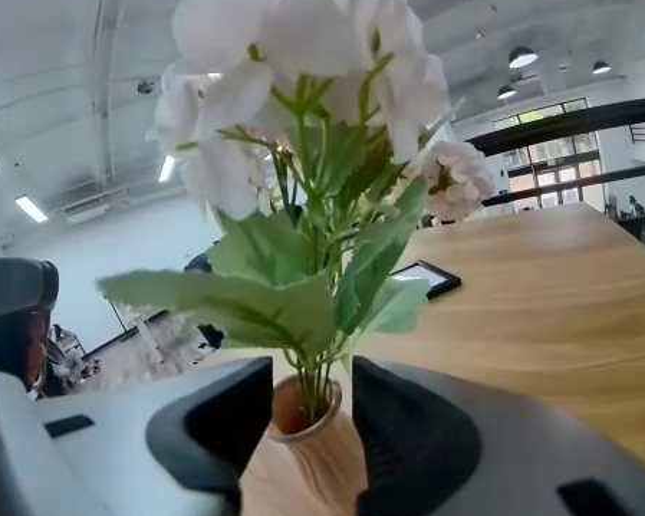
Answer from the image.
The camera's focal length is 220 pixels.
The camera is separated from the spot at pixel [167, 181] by 4224 mm.
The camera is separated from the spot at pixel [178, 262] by 4533 mm.
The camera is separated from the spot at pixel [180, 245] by 4551 mm.
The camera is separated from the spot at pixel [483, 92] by 4034 mm.
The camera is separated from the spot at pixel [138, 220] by 3940 mm.
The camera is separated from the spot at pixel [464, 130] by 4793 mm.
